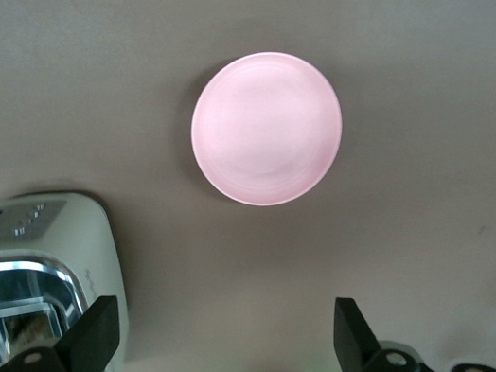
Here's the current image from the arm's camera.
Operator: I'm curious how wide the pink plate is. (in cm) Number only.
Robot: 20.0
